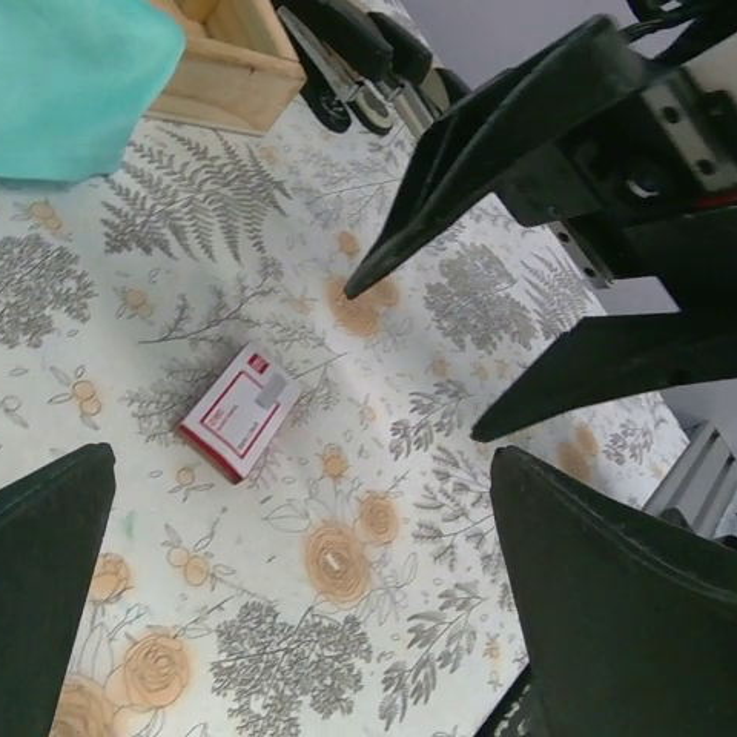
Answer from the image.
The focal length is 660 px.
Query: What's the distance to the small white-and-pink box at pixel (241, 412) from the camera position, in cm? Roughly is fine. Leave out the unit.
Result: 32
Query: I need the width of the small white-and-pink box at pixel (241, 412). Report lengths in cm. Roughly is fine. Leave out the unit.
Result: 4
